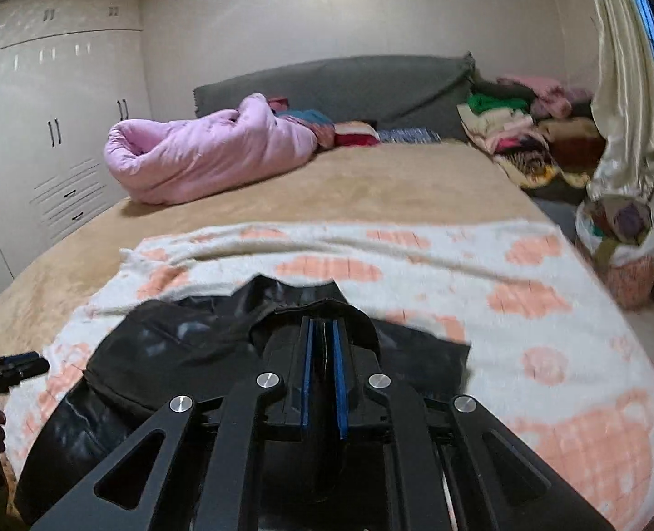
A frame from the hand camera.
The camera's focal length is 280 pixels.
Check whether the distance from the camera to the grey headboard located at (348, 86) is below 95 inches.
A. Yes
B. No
A.
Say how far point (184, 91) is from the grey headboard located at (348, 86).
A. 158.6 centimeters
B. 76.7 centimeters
A.
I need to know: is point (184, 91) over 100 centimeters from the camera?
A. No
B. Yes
B.
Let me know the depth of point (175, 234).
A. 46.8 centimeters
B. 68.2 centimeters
B.
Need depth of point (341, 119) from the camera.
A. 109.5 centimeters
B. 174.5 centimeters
B.
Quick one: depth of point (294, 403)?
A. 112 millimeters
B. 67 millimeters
B.
